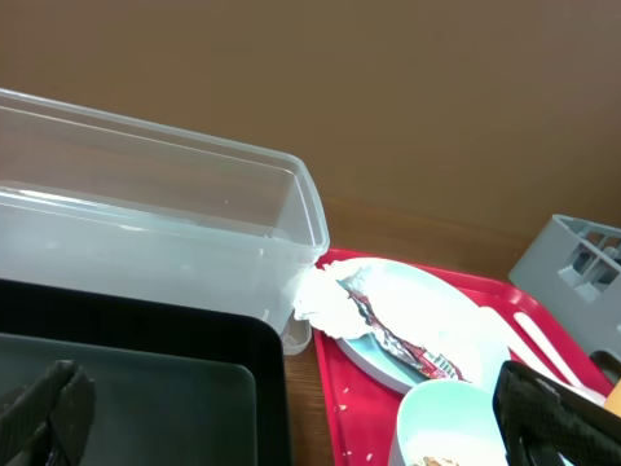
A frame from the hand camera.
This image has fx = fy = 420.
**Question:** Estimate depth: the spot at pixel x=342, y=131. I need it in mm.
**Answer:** 604

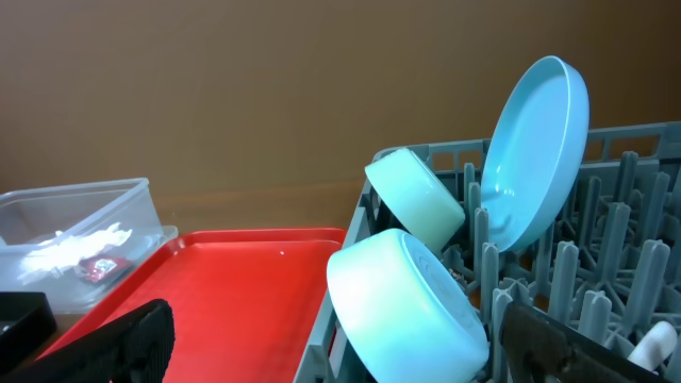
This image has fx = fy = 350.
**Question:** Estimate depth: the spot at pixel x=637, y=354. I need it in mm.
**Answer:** 226

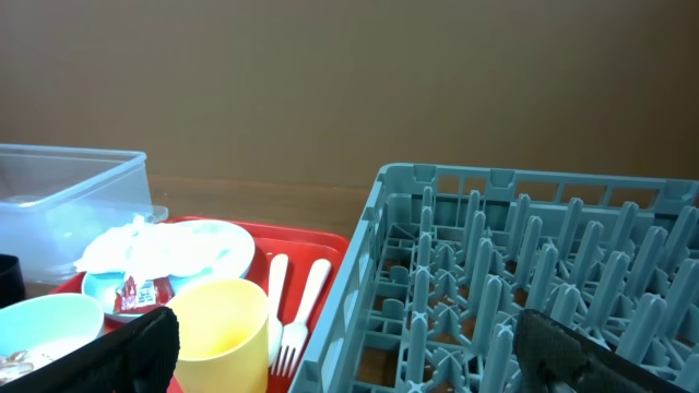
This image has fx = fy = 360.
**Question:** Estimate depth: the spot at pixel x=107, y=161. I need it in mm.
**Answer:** 530

